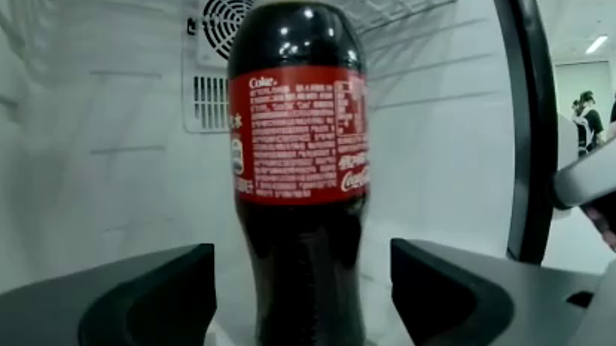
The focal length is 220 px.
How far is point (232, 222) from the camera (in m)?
0.197
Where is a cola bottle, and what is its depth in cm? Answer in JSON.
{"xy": [296, 63], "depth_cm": 7.2}
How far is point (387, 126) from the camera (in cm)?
28.8
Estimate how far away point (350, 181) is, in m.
0.078
